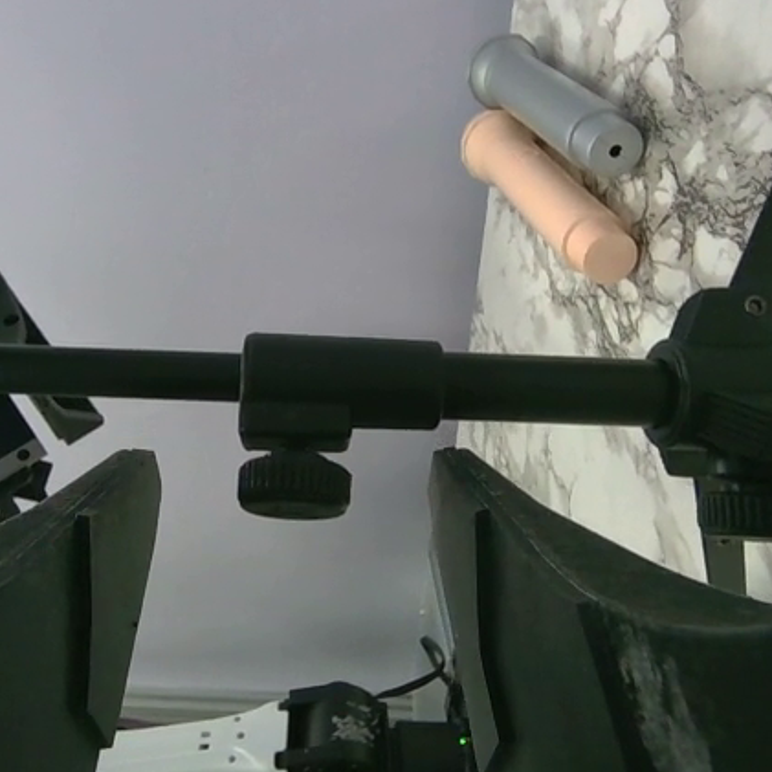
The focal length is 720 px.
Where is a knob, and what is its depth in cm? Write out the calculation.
Location: (279, 483)
Edges: (239, 485), (351, 485)
Apparent size = 351 - 239 = 112 px
Real size ≈ 2.1 cm
Depth = focal length × real size / apparent size = 720 × 2.1 / 112 = 13.5 cm
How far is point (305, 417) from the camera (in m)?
0.138
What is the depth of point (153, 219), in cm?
68.9
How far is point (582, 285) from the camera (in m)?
0.392
